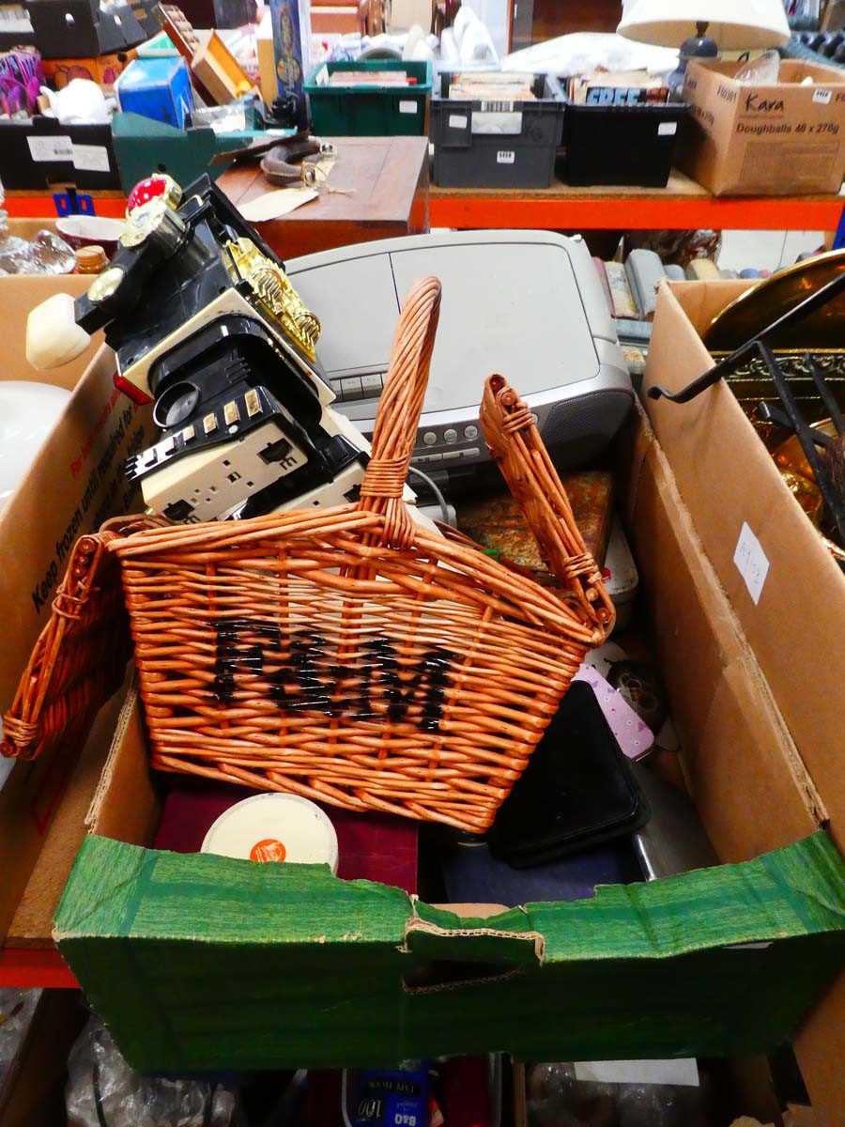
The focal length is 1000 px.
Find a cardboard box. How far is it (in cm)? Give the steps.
Position in the image: (170, 148)
Edge pixels: (116, 148), (292, 131)
Size in pixels = √((292 - 116)² + (148 - 131)²) = 177 px
Real size ≈ 39.9 cm
Depth = focal length · real size / size in pixels = 1000 · 39.9 / 177 = 225.4 cm
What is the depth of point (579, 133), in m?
2.81
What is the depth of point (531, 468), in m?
1.17
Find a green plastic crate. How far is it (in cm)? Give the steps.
Position in the image: (370, 101)
Edge pixels: (310, 103), (428, 100)
Size in pixels = √((428 - 310)² + (103 - 100)²) = 118 px
Real size ≈ 32.1 cm
Depth = focal length · real size / size in pixels = 1000 · 32.1 / 118 = 272.0 cm
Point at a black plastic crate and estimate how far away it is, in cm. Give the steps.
Position in the image: (501, 146)
Edge pixels: (434, 150), (562, 126)
Size in pixels = √((562 - 434)² + (150 - 126)²) = 130 px
Real size ≈ 37.0 cm
Depth = focal length · real size / size in pixels = 1000 · 37.0 / 130 = 284.6 cm
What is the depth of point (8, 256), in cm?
194.2
